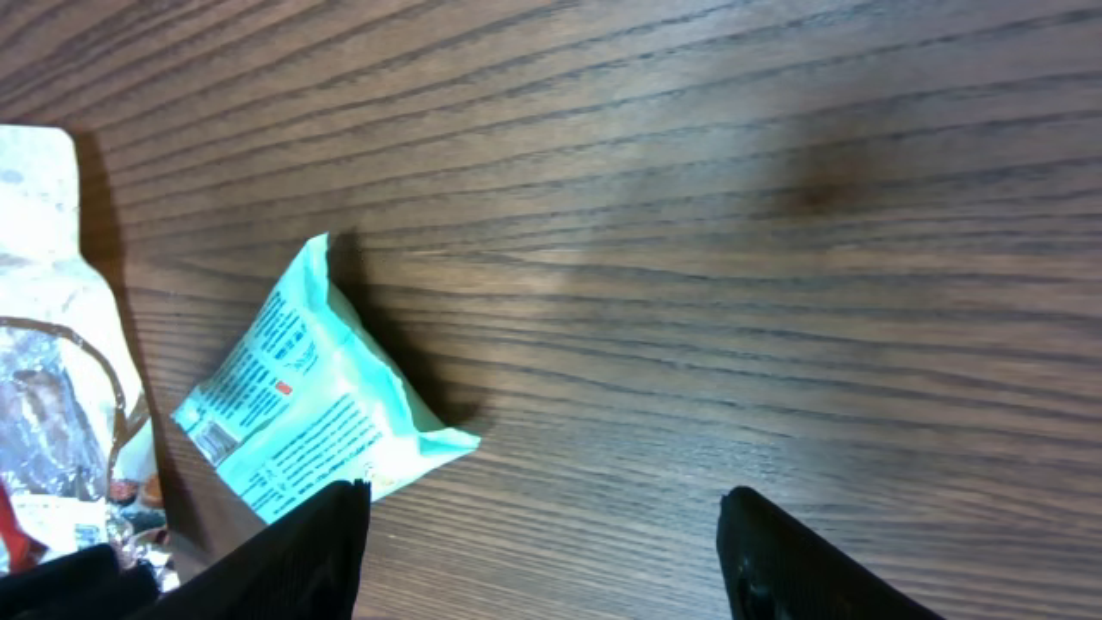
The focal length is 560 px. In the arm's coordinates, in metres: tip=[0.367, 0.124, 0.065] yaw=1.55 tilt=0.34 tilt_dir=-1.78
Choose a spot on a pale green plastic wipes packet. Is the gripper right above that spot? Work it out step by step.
Pale green plastic wipes packet: at (307, 415)
Going straight down, the gripper lands at: (630, 344)
Gap right in the picture ≈ -0.100 m
Gap up in the picture ≈ -0.033 m
Picture right, in the arm's axes = (cos(yaw), sin(yaw)) = (cos(1.55), sin(1.55)) = (0.021, 1.000)
Picture up, in the arm's axes = (-sin(yaw), cos(yaw)) = (-1.000, 0.021)
Move = gap right · picture right + gap up · picture up = -0.100 · (0.021, 1.000) + (-0.033) · (-1.000, 0.021) = (0.031, -0.101) m
Target = tip + move = (0.367, 0.124) + (0.031, -0.101) = (0.398, 0.023) m
Distance to move = √(0.031² + (-0.101)²) = 0.106 m
Lined up (within 0.02 m)? 0.106 ≥ 0.02, so no
